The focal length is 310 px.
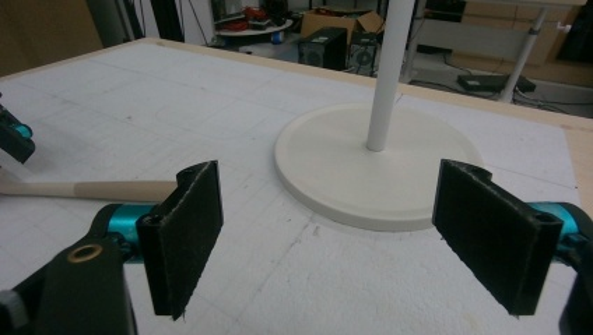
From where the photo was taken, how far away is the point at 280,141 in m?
0.325

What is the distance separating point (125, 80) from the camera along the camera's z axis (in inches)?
19.96

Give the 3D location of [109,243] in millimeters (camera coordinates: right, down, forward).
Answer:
(-40, 16, 65)

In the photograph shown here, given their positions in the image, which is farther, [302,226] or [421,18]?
[421,18]

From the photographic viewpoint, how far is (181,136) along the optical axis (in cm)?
36.0

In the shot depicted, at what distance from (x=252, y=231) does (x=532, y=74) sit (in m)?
2.674

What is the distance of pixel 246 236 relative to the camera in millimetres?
238

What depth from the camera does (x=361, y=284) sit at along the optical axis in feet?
0.673

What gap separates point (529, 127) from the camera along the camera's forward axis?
0.369 metres

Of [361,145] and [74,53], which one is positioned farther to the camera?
[74,53]

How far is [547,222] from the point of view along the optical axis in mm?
63

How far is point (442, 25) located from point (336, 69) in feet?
2.142

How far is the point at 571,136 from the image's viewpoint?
35.3 cm

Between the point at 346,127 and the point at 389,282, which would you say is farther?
the point at 346,127

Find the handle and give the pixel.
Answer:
(91,187)

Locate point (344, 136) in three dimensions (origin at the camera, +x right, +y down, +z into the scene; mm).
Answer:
(53, -34, 334)

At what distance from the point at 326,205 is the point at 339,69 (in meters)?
1.811

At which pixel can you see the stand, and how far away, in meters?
(381,154), 0.305 meters

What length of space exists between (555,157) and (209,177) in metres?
0.375
